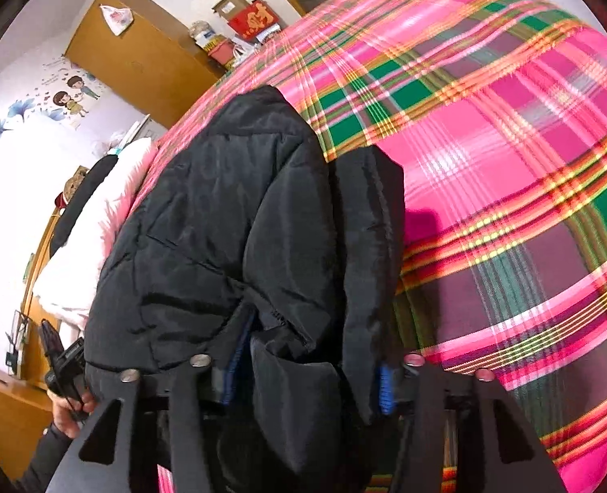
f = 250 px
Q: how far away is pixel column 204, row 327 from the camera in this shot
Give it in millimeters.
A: 120 mm
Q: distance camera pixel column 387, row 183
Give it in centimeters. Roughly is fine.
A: 11 cm
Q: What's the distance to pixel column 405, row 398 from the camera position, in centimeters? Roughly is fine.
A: 6 cm
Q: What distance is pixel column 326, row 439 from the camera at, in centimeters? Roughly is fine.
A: 6 cm
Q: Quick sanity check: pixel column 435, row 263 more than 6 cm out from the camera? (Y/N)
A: Y
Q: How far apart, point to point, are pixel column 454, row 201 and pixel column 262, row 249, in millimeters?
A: 120 mm
